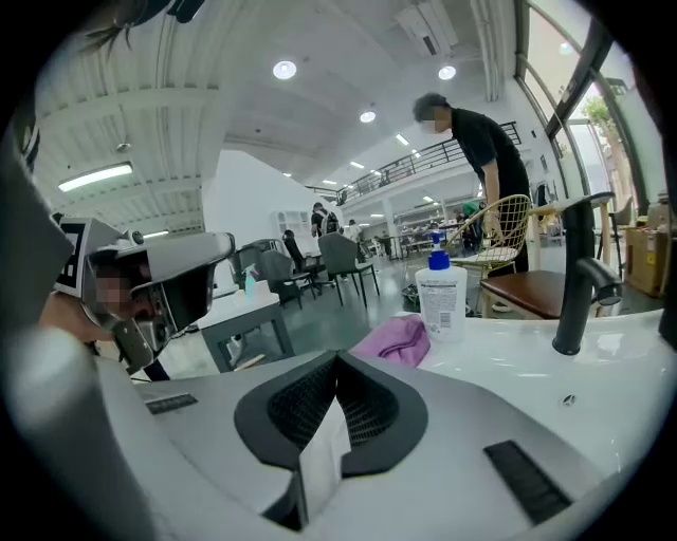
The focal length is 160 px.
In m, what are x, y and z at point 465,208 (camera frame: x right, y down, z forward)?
(2.898, -1.401, 2.969)

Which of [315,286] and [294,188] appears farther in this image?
[294,188]

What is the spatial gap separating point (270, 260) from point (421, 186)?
17.450 ft

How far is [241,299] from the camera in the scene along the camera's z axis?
0.856m

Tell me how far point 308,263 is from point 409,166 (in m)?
5.129

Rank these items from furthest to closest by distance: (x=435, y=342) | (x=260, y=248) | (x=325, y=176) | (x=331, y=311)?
(x=325, y=176) → (x=260, y=248) → (x=331, y=311) → (x=435, y=342)

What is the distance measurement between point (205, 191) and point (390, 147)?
700.5cm

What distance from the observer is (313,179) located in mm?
7663

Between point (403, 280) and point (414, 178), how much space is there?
4.236m

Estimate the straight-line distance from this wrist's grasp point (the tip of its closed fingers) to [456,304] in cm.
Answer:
19.4

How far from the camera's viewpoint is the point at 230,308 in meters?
0.706

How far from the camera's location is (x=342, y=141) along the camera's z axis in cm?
561.1

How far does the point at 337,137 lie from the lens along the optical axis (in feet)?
17.789

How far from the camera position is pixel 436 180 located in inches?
167.69

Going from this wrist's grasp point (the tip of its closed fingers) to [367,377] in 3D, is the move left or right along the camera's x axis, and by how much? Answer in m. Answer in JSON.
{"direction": "right", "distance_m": 0.023}

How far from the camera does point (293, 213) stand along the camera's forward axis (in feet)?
12.435

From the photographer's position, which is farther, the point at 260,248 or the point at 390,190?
the point at 390,190

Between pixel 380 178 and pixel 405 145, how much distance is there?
6.844 feet

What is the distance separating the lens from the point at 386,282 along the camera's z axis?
7.905 ft

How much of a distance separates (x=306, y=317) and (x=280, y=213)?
2.774 metres

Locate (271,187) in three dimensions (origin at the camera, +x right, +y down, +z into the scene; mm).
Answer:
(-1638, -1969, 3405)

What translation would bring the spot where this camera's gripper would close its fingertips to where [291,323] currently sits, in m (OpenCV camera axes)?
(-0.511, 0.531, 1.515)

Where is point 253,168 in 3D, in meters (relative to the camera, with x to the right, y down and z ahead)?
(-2.015, -2.363, 3.090)

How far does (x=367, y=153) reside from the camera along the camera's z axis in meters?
6.201

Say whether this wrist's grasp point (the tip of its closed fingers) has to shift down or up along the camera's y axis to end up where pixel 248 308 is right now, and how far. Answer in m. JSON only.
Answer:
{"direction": "down", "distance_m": 0.131}

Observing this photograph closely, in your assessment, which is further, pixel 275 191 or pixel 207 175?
pixel 275 191

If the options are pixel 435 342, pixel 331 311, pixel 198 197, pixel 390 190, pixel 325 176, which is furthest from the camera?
pixel 325 176
